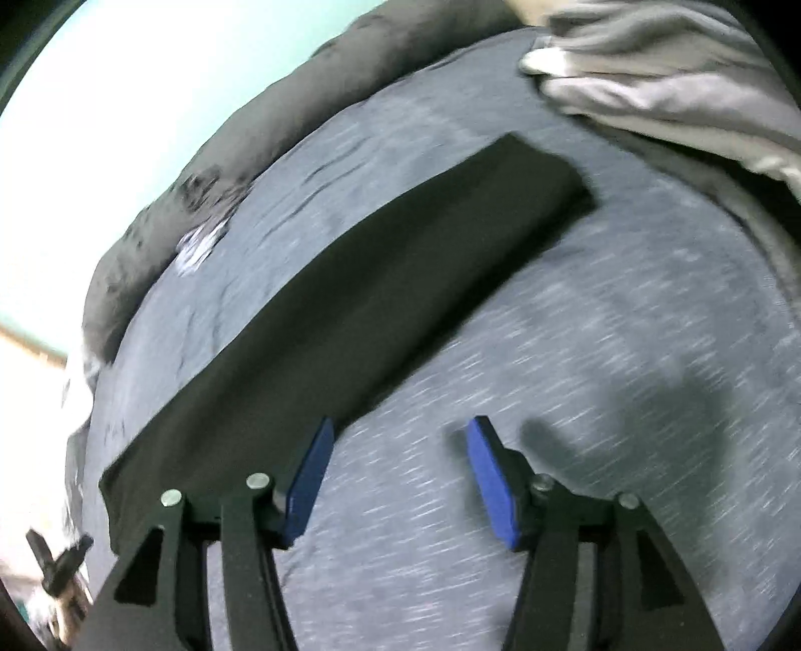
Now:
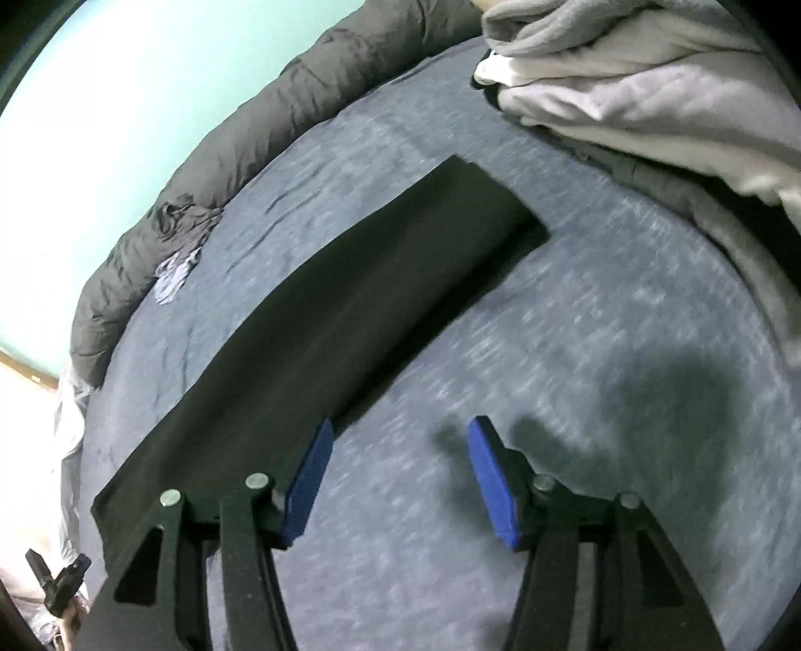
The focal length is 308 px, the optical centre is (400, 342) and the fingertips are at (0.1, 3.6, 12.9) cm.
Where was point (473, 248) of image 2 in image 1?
[528, 215]
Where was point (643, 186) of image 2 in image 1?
[674, 169]
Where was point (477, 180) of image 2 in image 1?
[535, 153]
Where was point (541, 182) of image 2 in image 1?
[588, 161]
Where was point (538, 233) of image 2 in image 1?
[589, 202]
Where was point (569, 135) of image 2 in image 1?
[609, 124]
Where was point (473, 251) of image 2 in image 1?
[528, 218]
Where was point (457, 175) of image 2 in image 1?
[514, 148]
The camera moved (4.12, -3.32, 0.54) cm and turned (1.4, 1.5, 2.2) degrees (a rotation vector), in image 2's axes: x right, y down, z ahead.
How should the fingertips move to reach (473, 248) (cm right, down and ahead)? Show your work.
Same point in image 1: (528, 215)
Lens distortion: too large to triangulate
Depth ≈ 17.7 cm
Right of the camera ≈ 4.4 cm
Down from the camera ≈ -5.7 cm
From the fingertips = (right, down, depth) − fingertips = (4.4, -5.7, 17.7) − (0.1, 3.6, 12.9) = (4.3, -9.3, 4.8) cm
Is that point where the fingertips would close? no
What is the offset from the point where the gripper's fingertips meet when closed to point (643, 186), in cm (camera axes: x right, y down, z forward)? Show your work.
Same point in image 1: (674, 169)
Lens distortion: too large to triangulate
Depth ≈ 13.9 cm
Right of the camera ≈ 16.6 cm
Down from the camera ≈ -10.7 cm
From the fingertips = (right, down, depth) − fingertips = (16.6, -10.7, 13.9) − (0.1, 3.6, 12.9) = (16.5, -14.3, 1.0) cm
Is that point where the fingertips would close? no
